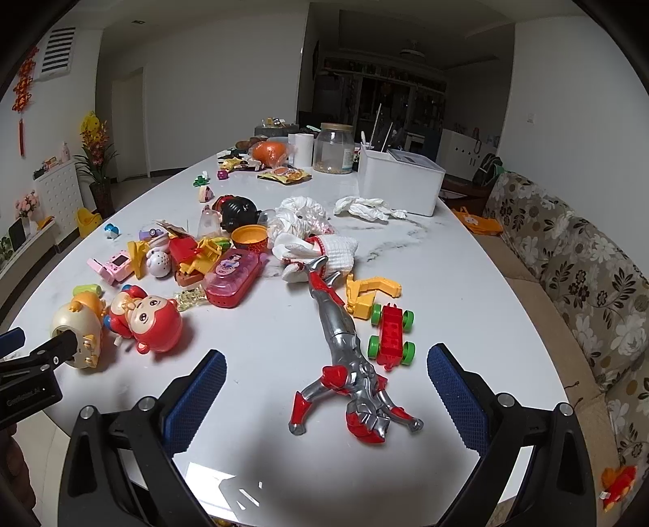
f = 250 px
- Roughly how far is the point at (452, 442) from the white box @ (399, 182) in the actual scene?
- 43.2 centimetres.
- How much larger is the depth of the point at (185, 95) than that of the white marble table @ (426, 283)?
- 197.7 centimetres.
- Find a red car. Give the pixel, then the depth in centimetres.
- (391, 334), 20.8 centimetres
